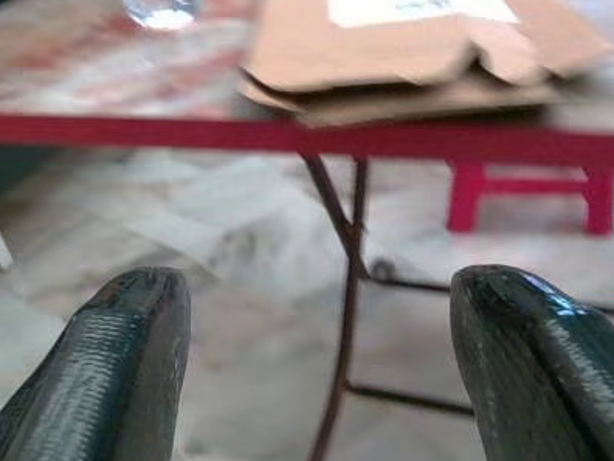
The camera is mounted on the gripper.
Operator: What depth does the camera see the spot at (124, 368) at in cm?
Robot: 6.4cm.
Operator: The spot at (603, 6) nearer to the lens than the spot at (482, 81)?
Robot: no
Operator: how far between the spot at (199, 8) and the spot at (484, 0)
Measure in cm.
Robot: They're about 20.1cm apart.
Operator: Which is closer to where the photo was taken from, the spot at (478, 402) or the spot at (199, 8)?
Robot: The spot at (478, 402) is closer to the camera.
